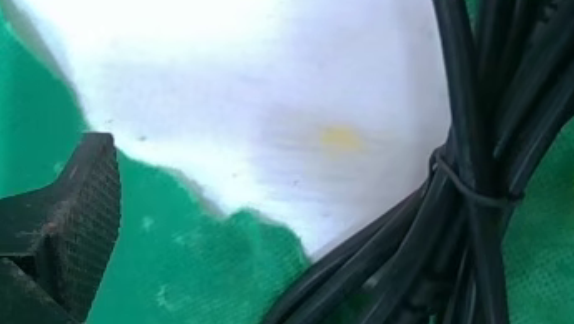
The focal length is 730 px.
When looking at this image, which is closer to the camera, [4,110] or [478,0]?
[478,0]

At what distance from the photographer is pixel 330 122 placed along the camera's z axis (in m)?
0.17

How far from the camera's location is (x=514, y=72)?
0.14 metres

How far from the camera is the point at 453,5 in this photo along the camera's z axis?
13.5 centimetres

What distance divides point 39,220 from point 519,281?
0.11 m

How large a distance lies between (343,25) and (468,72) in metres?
0.04

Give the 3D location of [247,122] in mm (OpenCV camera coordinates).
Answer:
(-10, -10, 178)

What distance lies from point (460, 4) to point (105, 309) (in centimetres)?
13.5

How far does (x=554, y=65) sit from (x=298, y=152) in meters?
0.07

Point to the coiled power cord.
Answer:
[483, 190]

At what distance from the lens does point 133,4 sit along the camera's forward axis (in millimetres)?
174

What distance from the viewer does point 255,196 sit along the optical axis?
186 mm

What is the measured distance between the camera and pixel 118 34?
0.18m

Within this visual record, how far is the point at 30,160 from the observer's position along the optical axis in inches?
7.81

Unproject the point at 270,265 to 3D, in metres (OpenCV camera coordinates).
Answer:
(-0.004, 0.027, 0.192)

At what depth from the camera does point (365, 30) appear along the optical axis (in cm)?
16.3
